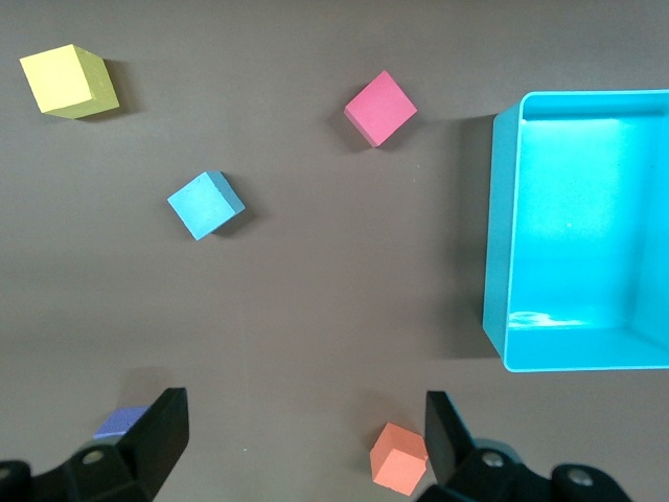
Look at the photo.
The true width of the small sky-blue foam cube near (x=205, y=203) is 0.073 m.
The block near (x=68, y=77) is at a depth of 0.453 m.
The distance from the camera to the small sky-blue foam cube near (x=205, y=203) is 0.485 m.
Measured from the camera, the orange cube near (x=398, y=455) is 0.556 m away.
